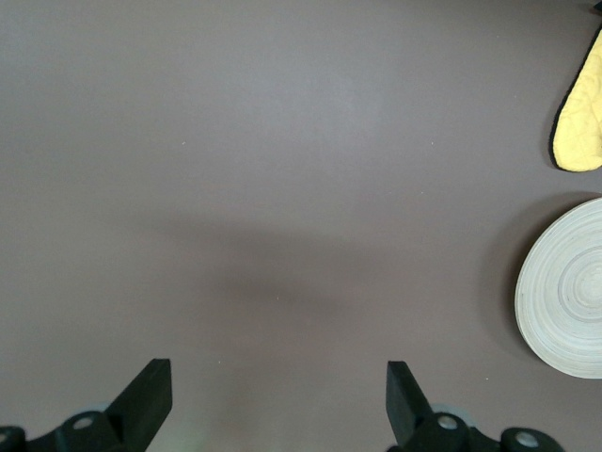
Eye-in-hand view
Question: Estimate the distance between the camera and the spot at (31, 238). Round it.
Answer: 0.56 metres

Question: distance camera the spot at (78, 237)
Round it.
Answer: 0.56 metres

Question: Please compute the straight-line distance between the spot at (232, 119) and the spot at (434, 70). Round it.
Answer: 0.30 metres

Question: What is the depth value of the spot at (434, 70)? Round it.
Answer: 0.52 metres

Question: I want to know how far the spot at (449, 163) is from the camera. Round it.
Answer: 0.55 metres

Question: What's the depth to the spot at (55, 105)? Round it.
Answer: 0.52 metres

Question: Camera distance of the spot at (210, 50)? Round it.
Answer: 0.51 metres

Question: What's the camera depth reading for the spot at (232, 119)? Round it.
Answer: 0.53 metres

